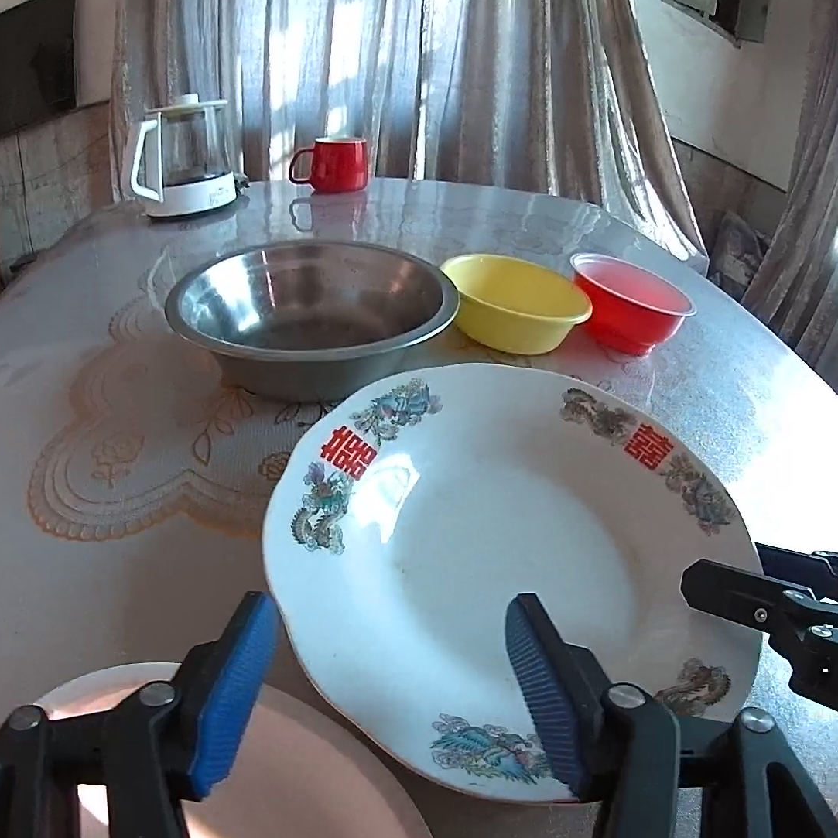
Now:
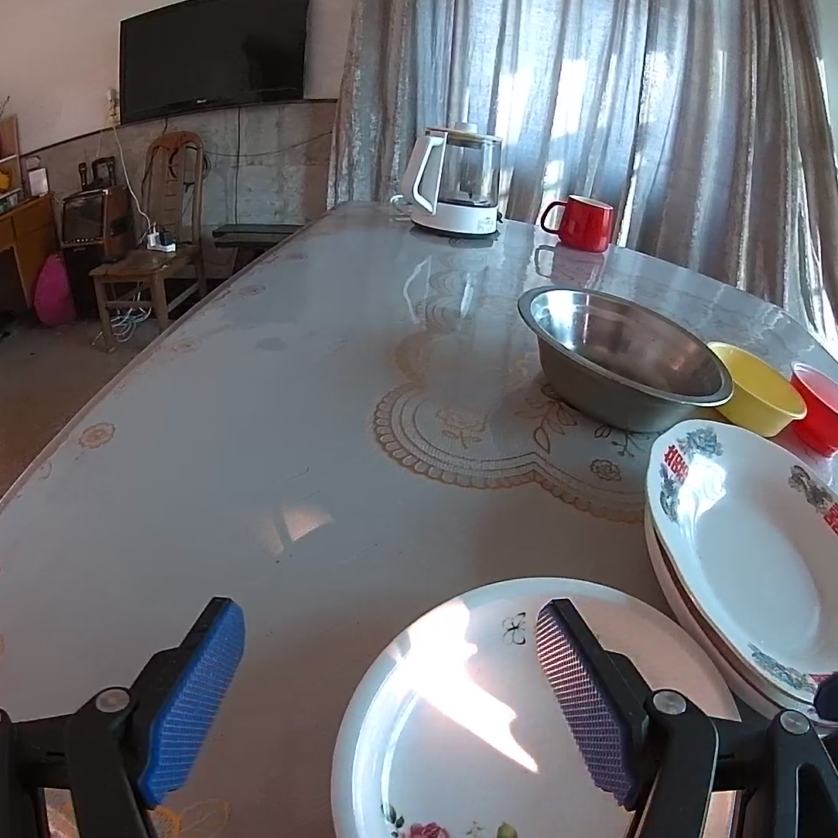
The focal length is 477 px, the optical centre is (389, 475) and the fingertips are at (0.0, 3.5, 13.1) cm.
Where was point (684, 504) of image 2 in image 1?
[363, 507]
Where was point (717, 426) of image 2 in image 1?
[434, 373]
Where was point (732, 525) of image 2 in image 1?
[469, 502]
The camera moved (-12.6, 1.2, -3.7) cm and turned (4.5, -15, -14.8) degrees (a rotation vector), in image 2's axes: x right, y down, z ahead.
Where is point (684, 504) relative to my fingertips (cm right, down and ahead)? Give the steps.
Match in image 1: (363, 507)
Lens distortion: too large to triangulate
Depth ≈ 21.9 cm
Right of the camera ≈ 15.8 cm
Down from the camera ≈ 1.6 cm
Offset = (right, down, depth) - fingertips = (15.8, 1.6, 21.9) - (0.0, 3.5, 13.1) = (15.8, -1.9, 8.8) cm
Would closing now pinch that exact spot? no
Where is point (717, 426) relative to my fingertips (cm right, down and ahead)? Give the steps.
Match in image 1: (434, 373)
Lens distortion: too large to triangulate
Depth ≈ 25.2 cm
Right of the camera ≈ 21.1 cm
Down from the camera ≈ -3.1 cm
Offset = (right, down, depth) - fingertips = (21.1, -3.1, 25.2) - (0.0, 3.5, 13.1) = (21.1, -6.6, 12.1) cm
Would closing now pinch that exact spot? no
